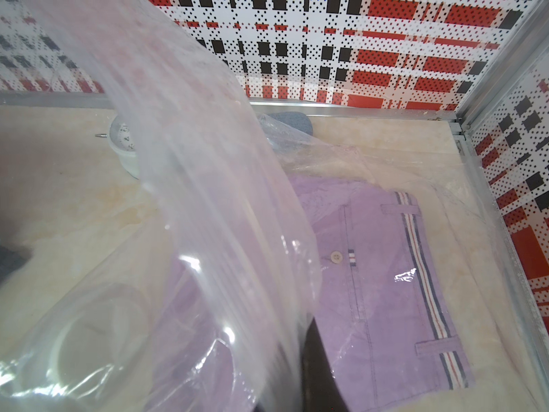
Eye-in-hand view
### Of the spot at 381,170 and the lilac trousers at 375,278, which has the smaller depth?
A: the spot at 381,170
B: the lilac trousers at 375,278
B: the lilac trousers at 375,278

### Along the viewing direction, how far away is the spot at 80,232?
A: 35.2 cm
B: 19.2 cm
A: 35.2 cm

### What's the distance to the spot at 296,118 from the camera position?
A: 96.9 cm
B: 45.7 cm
B: 45.7 cm

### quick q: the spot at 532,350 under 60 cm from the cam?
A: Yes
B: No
A: Yes

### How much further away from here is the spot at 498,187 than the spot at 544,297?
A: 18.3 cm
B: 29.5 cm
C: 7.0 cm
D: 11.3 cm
C: 7.0 cm

